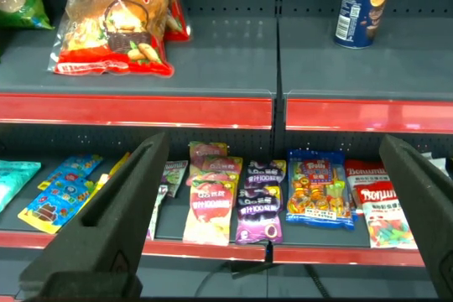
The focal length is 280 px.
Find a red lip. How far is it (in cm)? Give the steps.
Pixel: (197, 109)
Edge pixels: (129, 125), (130, 95)
Size in the image = √((130 - 129)² + (125 - 95)²) = 30 px
Real size ≈ 3.9 cm
Distance from the camera = focal length × real size / size in the image = 280 × 3.9 / 30 = 36.4 cm
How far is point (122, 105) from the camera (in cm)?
36.4
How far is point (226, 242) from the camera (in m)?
0.63
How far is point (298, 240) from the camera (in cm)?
64.2
